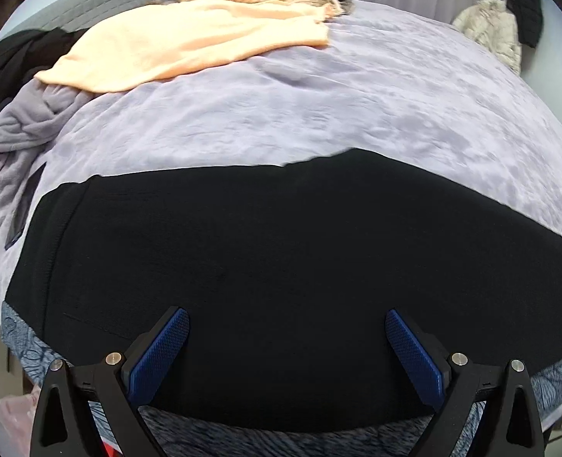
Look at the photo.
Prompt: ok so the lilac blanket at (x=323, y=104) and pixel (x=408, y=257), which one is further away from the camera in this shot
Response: lilac blanket at (x=323, y=104)

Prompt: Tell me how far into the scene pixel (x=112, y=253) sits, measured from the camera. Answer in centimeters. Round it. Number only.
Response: 12

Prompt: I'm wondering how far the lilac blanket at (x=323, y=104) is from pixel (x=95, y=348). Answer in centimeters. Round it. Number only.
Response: 28

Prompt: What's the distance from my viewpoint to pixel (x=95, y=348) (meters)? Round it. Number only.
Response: 0.09

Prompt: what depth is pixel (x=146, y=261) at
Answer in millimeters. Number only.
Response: 123

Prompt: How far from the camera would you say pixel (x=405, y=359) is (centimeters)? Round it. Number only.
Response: 8

